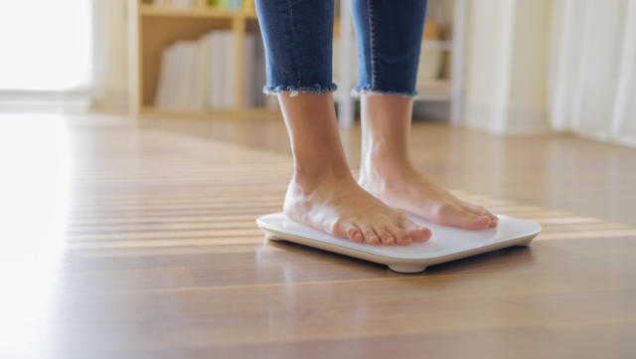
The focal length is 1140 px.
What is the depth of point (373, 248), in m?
1.483
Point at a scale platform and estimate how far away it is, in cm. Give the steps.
Pixel: (415, 251)
Opposite edges: (266, 235), (529, 243)
Span in pixels = sqrt((529 - 266)^2 + (243 - 235)^2) = 263 px
Physical span ≈ 35.2 cm
Distance = focal length * physical span / span in pixels = 1140 * 35.2 / 263 = 152.6 cm
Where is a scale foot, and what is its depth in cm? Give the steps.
Pixel: (407, 269)
Opposite edges: (389, 268), (425, 269)
Span in pixels = sqrt((425 - 389)^2 + (269 - 268)^2) = 36 px
Physical span ≈ 4.7 cm
Distance = focal length * physical span / span in pixels = 1140 * 4.7 / 36 = 148.8 cm
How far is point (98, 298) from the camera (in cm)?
134.4
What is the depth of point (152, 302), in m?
1.334
